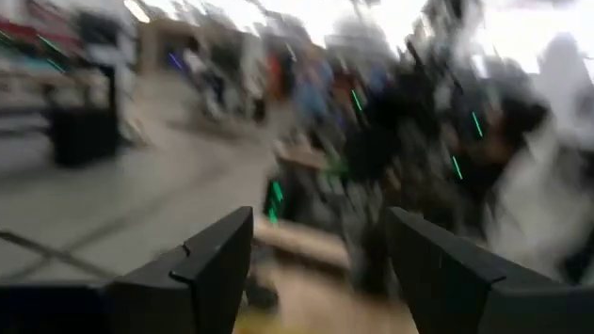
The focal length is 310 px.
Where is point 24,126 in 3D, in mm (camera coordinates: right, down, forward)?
(-2809, -416, 3110)

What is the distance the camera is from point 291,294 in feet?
2.194

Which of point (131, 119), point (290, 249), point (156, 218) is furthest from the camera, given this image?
point (131, 119)

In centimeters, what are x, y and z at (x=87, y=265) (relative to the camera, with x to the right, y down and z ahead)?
(-128.4, 60.5, 184.4)

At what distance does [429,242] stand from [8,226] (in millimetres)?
2842

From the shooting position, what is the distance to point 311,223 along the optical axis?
2651 mm

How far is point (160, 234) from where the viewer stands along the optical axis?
230.0 cm

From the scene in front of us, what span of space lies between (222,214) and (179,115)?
3402 millimetres

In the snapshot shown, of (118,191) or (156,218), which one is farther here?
(118,191)

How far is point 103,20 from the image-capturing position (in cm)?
348.2

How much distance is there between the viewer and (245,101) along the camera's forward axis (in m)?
5.477

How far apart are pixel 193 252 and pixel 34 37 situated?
4284mm

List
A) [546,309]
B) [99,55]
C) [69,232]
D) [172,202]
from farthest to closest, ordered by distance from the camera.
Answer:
1. [99,55]
2. [172,202]
3. [69,232]
4. [546,309]

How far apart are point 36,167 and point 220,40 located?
11.013ft

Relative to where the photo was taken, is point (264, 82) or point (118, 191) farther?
point (264, 82)

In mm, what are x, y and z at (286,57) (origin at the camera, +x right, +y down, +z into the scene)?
(-177, -1865, 5216)

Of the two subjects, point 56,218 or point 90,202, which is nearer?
point 56,218

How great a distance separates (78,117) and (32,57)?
93.1cm

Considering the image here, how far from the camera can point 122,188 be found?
286.8 centimetres

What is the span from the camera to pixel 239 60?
528.3 centimetres

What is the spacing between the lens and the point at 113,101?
369.3 cm

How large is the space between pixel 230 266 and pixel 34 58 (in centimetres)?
419.8

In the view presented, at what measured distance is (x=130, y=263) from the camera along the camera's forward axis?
193.7 centimetres
